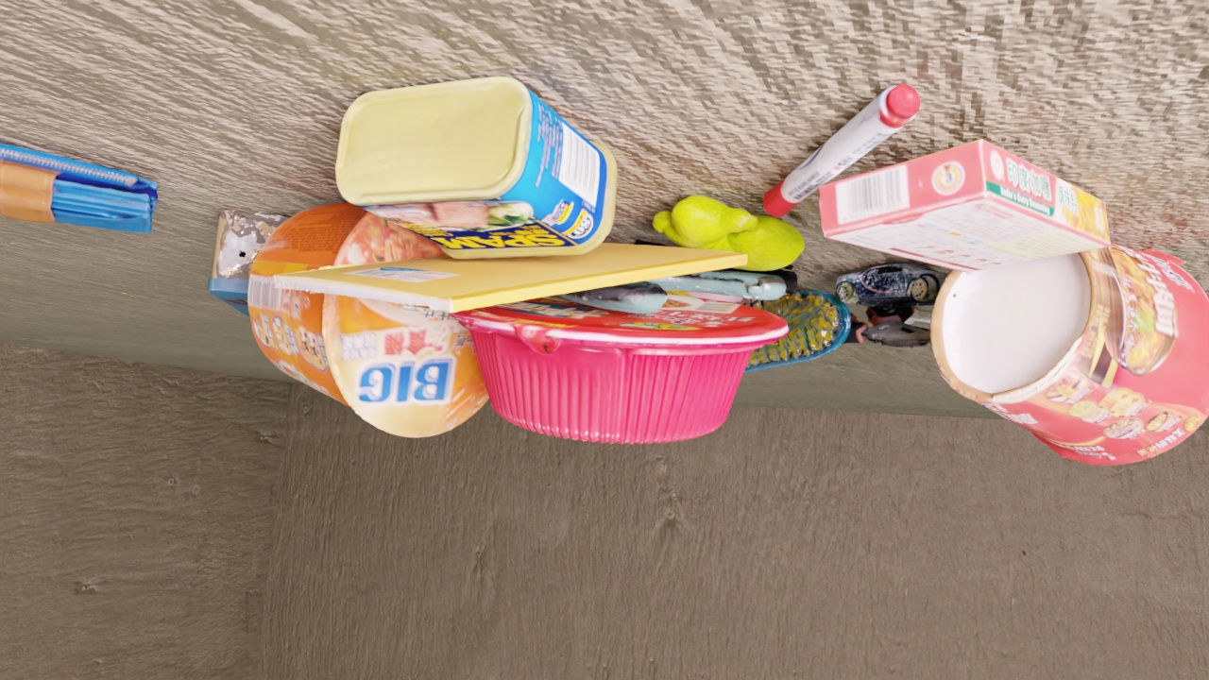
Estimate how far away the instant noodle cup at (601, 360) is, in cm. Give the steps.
Edge pixels: (474, 347), (788, 332)
Physical size ≈ 17.8 cm
Apparent size = √((788 - 474)² + (347 - 332)²) = 314 px
Focal length ≈ 870 px
Depth = focal length · physical size / apparent size = 870 · 17.8 / 314 = 49.3 cm
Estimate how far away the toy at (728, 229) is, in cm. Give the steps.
Edge pixels: (658, 212), (799, 255)
Physical size ≈ 8.9 cm
Apparent size = √((799 - 658)² + (255 - 212)²) = 147 px
Depth = focal length · physical size / apparent size = 870 · 8.9 / 147 = 52.7 cm
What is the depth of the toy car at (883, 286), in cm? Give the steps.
Edge pixels: (835, 286), (942, 281)
Physical size ≈ 7.8 cm
Apparent size = √((942 - 835)² + (286 - 281)²) = 107 px
Depth = focal length · physical size / apparent size = 870 · 7.8 / 107 = 63.4 cm
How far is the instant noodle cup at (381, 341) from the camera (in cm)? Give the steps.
Edge pixels: (251, 331), (468, 331)
Physical size ≈ 13.7 cm
Apparent size = 468 - 251 = 217 px
Depth = focal length · physical size / apparent size = 870 · 13.7 / 217 = 54.9 cm
